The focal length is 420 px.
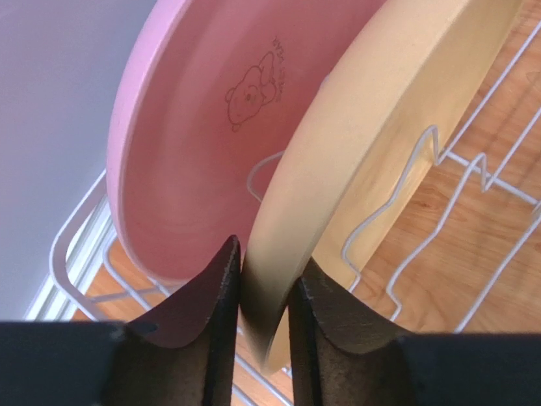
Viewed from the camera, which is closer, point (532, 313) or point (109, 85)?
point (532, 313)

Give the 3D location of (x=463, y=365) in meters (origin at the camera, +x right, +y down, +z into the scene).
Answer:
(0.015, 0.012, 0.032)

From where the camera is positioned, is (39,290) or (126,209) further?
(39,290)

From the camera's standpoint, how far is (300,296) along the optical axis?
0.319 ft

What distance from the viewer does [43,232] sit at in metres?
0.36

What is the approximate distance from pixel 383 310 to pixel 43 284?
0.30m

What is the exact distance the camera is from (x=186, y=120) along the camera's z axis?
164mm

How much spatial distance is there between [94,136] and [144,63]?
264 mm

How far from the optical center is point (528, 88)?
11.30 inches

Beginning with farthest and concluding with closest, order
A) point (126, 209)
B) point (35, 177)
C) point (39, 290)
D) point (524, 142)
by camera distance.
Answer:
1. point (39, 290)
2. point (35, 177)
3. point (524, 142)
4. point (126, 209)

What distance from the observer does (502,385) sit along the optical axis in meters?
0.03

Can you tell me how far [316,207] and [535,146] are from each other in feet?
0.80

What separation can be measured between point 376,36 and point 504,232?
22.2cm

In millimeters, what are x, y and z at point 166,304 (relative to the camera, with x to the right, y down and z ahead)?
(-21, 21, 87)

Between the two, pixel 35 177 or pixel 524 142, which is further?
pixel 35 177

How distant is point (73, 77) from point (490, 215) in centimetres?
31.7

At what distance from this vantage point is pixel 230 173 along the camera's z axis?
0.666 ft

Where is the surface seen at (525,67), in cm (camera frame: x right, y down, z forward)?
(17.7, -9.4, 29.0)

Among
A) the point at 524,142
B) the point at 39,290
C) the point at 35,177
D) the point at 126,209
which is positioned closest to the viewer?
the point at 126,209

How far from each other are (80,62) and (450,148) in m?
0.28

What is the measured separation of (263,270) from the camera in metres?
0.12

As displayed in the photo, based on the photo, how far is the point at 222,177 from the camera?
0.20m

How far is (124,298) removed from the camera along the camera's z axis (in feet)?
1.06
